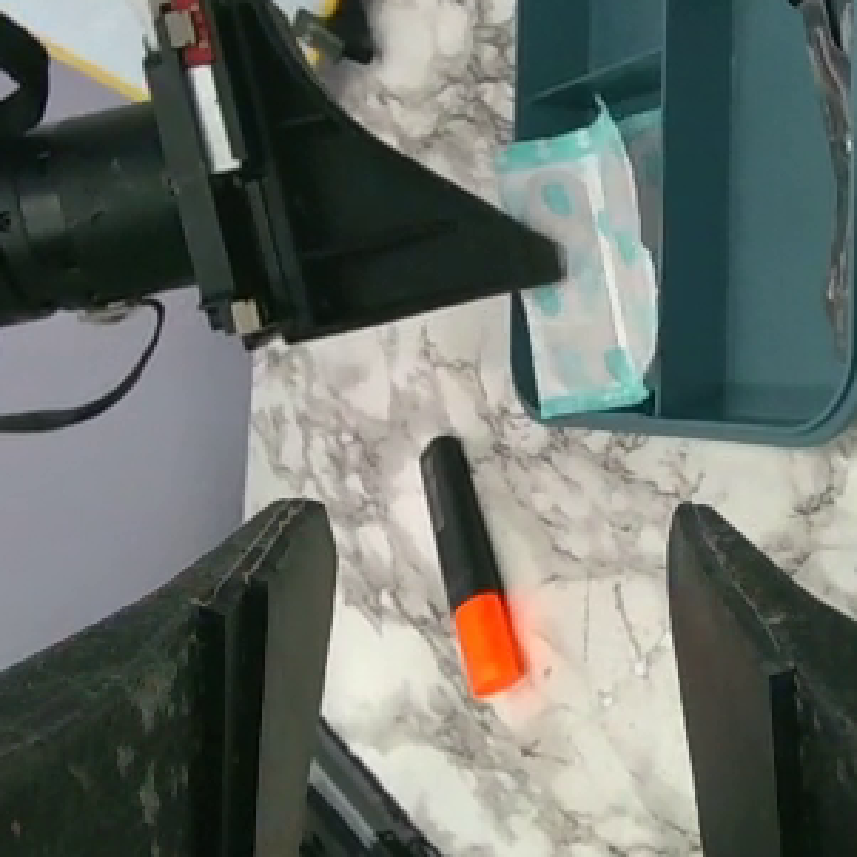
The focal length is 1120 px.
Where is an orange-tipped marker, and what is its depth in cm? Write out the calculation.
Location: (468, 565)
Edges: (435, 441), (499, 689)
Apparent size = √((499 - 435)² + (689 - 441)²) = 256 px
Real size ≈ 10.5 cm
Depth = focal length × real size / apparent size = 1120 × 10.5 / 256 = 45.9 cm
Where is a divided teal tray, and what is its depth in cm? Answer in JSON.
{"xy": [639, 21], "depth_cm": 36.2}
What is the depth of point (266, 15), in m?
0.310
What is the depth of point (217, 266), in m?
0.306
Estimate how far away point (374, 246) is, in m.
0.332
